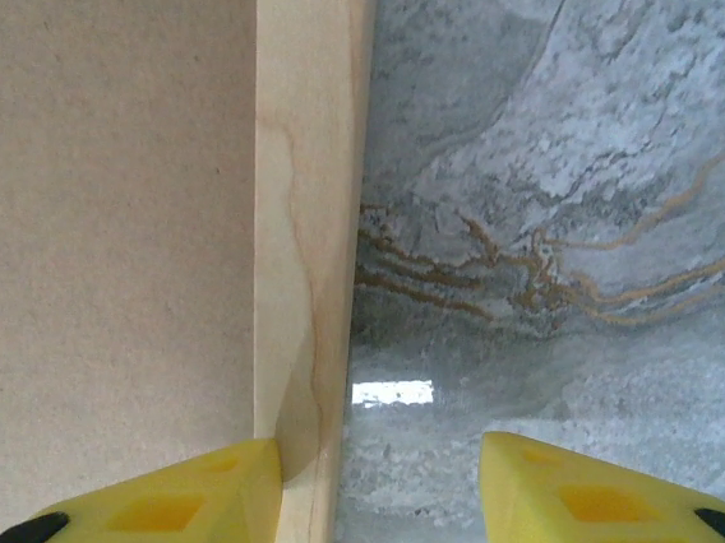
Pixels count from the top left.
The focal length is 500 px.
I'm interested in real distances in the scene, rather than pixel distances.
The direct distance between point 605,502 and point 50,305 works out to 11 cm.
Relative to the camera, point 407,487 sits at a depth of 11 cm.
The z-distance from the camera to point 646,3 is 8 cm.
